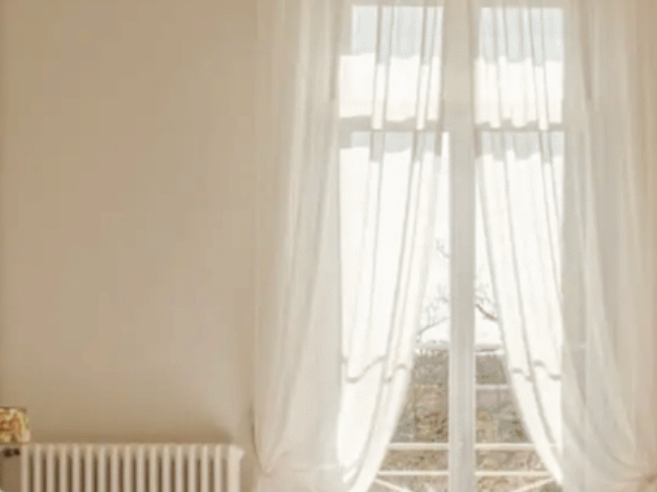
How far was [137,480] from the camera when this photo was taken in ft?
20.0

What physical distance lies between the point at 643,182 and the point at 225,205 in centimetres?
201

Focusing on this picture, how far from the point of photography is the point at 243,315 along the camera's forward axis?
20.8 feet

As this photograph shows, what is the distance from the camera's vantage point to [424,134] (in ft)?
20.3

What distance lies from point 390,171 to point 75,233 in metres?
1.57

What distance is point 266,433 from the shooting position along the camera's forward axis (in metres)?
6.12

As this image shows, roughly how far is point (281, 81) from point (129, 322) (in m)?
1.37

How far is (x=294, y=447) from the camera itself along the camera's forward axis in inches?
240

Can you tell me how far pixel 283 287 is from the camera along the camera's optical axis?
6178mm

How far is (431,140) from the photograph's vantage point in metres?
6.19

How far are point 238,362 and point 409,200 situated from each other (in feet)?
3.75

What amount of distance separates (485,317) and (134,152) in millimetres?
1878

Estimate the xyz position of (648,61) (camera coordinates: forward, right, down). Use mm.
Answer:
(6091, 1518, -879)

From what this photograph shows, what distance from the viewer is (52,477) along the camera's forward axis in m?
6.14

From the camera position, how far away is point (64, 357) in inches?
252

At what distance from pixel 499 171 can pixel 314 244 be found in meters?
0.94

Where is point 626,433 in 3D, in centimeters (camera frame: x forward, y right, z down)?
(591, 140, 88)

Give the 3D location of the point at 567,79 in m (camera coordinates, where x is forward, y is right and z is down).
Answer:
(6.15, 1.14, -0.79)
